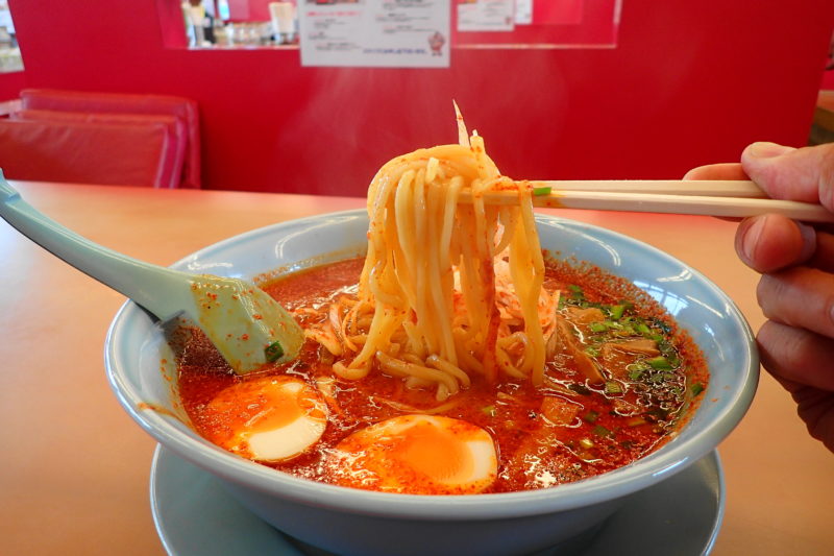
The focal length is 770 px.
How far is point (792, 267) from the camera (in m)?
0.302
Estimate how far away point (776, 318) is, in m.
0.308
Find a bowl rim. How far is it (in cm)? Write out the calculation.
Location: (438, 506)
Edge pixels: (120, 402), (730, 428)
Size in pixels = sqrt((730 - 120)^2 + (428 - 402)^2) = 611 px
Actual size ≈ 18.5 cm
Depth = focal length * actual size / size in pixels = 770 * 18.5 / 611 = 23.3 cm
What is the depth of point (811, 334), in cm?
29.9
